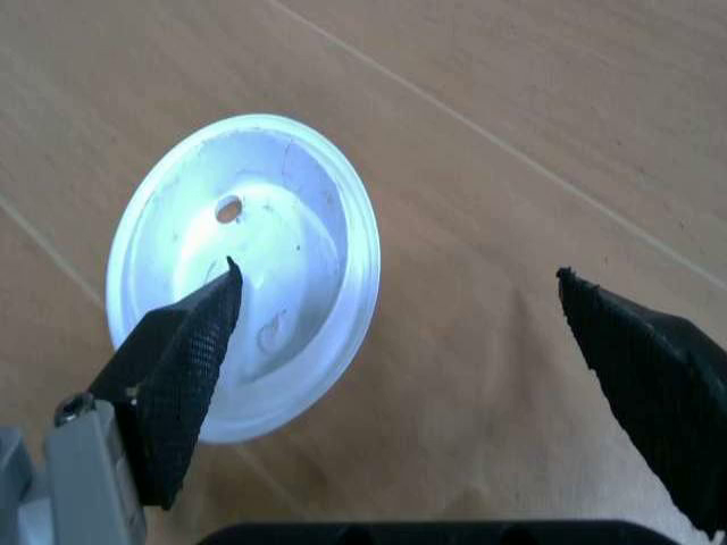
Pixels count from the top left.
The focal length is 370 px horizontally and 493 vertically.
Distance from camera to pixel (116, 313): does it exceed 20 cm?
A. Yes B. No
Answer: B
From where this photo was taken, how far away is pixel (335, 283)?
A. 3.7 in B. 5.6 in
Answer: B
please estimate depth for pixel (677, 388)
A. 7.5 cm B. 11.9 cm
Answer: A
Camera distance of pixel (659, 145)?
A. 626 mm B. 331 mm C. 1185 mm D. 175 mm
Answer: D
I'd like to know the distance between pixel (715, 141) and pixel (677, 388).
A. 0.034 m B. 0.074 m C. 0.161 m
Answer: C
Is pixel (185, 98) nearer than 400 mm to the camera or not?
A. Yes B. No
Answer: A
